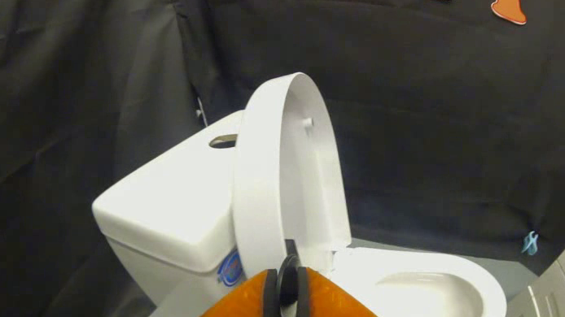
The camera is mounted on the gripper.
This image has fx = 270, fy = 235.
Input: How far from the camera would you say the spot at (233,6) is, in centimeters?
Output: Estimated at 86.5cm.
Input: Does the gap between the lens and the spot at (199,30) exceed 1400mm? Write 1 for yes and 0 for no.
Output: 0
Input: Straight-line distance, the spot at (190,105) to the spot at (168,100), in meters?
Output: About 0.107m apart.
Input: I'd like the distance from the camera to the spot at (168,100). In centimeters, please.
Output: It's 94.6cm away.
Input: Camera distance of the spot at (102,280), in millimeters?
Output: 703mm, roughly.
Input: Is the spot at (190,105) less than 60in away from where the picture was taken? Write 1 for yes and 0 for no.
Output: 1
